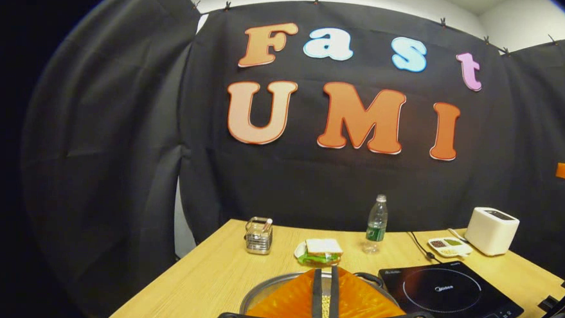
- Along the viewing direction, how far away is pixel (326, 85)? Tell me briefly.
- The distance between the lens and pixel (326, 85) is 79.5 cm.
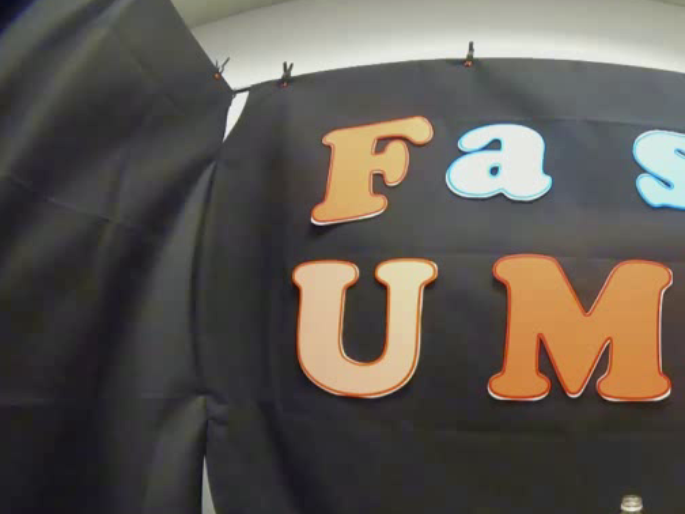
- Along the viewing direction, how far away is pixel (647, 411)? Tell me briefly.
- The distance between the lens and pixel (647, 411) is 59.6 cm.
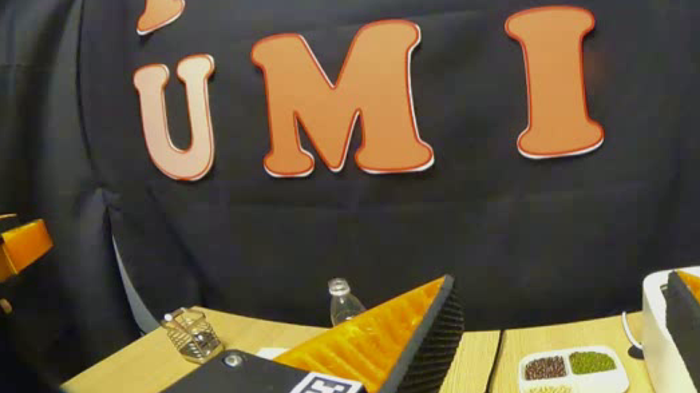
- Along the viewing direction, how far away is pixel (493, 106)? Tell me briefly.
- The distance between the lens and pixel (493, 106) is 72.3 cm.
